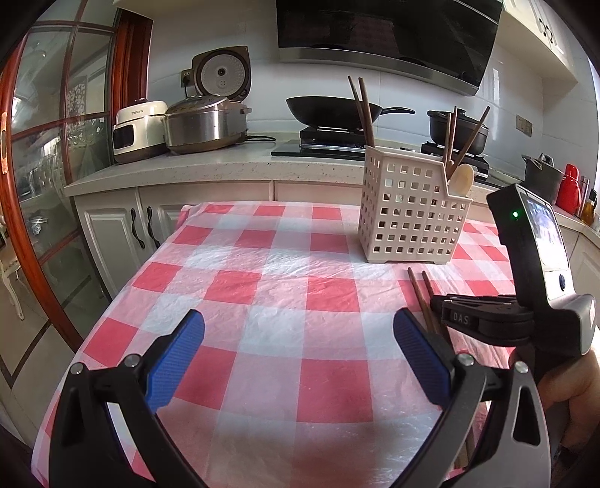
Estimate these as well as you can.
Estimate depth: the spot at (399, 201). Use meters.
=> 0.260 meters.
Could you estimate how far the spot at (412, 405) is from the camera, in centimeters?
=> 13.4 centimeters.
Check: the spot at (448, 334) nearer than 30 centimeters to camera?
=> Yes.
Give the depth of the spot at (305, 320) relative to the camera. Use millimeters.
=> 219 millimeters.
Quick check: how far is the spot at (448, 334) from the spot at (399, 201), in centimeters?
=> 16.5 centimeters.
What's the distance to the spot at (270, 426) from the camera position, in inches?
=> 5.0 inches.
